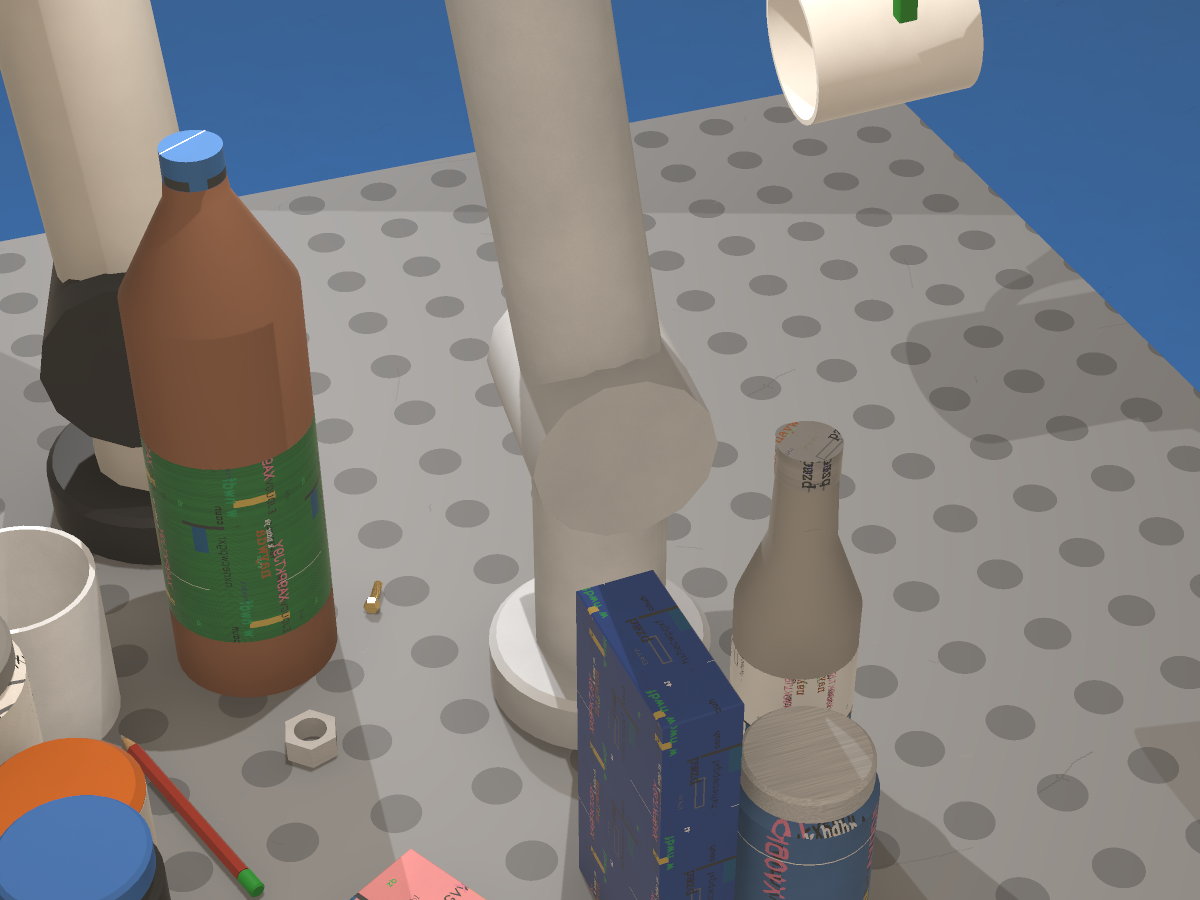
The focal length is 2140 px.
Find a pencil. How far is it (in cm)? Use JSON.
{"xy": [195, 819], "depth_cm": 106.7}
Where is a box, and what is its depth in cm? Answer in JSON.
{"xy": [653, 749], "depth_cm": 89.1}
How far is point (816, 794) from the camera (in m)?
0.92
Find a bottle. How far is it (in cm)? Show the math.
Pixel: (228, 432)
Edges: (139, 427), (312, 399)
Apparent span = sqrt((312 - 139)^2 + (427 - 399)^2) = 175 px
Physical span: about 8.5 cm
Depth = focal length * physical span / apparent span = 2140 * 8.5 / 175 = 103.9 cm
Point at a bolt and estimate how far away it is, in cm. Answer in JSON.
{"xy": [373, 598], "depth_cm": 119.8}
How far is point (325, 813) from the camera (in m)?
1.08
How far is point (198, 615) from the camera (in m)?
1.12
